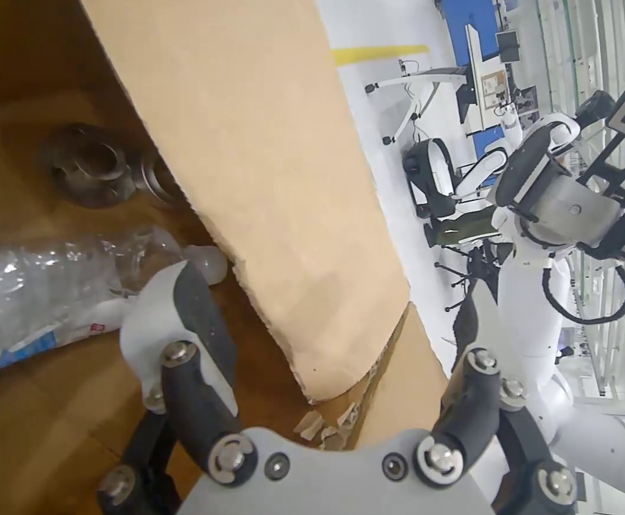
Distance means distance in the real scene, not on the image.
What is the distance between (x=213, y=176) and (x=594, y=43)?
24.307 feet

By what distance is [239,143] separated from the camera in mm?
115

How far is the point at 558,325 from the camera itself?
316 mm

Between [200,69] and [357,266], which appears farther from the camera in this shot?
[357,266]

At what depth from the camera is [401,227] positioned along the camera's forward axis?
2378 mm

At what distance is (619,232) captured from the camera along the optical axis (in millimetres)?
177

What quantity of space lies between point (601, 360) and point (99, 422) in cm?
793.2

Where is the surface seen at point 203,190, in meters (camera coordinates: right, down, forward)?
(-0.039, -0.024, 0.105)

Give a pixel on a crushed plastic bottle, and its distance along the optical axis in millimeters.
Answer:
(30, 294), 164 millimeters

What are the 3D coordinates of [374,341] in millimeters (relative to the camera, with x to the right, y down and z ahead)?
(40, 53, 173)

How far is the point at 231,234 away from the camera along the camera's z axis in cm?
11.2

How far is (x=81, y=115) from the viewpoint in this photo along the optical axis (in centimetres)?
19.3

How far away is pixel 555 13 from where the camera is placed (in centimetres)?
428.9

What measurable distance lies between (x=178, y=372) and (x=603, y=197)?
0.288m

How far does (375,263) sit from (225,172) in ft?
0.345

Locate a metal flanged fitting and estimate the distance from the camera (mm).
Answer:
[87,164], 190 mm

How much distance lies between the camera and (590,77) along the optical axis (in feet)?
14.399

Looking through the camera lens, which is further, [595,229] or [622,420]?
[622,420]

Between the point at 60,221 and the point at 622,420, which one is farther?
the point at 622,420
